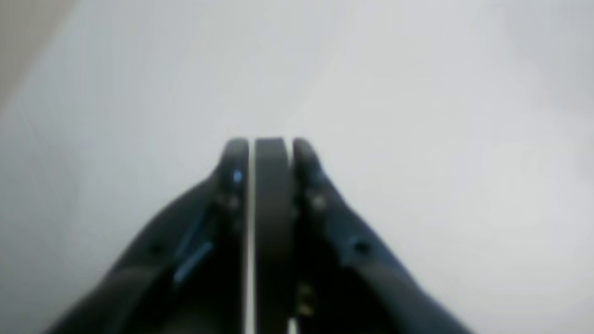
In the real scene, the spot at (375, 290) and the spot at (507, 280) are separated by 15cm, point to point.
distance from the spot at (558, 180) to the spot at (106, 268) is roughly 21cm
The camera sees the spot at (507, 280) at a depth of 20cm.
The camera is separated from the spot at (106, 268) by 24cm.
